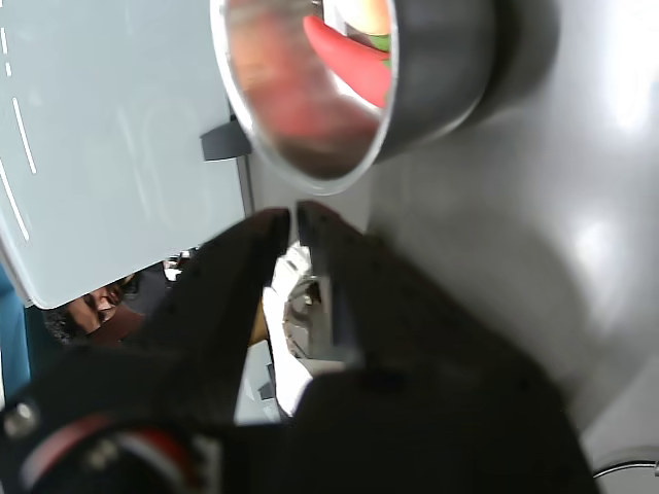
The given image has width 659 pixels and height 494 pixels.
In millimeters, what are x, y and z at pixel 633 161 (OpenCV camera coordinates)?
(168, -47, 180)

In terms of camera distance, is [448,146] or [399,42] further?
[448,146]

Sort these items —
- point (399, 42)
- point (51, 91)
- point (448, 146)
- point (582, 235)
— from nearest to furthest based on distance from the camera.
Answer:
point (399, 42)
point (582, 235)
point (448, 146)
point (51, 91)

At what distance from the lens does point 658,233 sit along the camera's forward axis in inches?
7.06

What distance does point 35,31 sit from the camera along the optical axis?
381 mm

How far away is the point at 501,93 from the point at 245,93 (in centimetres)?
19.6

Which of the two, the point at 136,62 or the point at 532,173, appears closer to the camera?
the point at 532,173

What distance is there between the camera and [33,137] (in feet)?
1.459

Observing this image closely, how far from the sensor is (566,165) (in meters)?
0.221

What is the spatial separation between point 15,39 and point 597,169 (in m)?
0.589

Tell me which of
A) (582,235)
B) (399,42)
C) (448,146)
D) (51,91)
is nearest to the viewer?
(399,42)

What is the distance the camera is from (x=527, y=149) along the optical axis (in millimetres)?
242

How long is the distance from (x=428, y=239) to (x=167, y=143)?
0.374 m

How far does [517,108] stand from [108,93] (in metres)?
0.465

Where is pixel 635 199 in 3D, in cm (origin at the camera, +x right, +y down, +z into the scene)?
(17.2, -2.8, 18.7)

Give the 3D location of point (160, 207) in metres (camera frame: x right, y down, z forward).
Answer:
(-0.219, -0.059, 0.583)

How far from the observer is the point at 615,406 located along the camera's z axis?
228 mm

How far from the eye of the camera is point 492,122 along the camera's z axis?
0.257 meters

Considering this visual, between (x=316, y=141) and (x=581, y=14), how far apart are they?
0.702 ft

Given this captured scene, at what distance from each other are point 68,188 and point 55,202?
26 mm

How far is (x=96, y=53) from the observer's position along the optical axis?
44.2 cm

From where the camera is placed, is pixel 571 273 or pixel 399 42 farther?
pixel 571 273

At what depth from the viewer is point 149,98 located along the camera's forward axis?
1.669ft
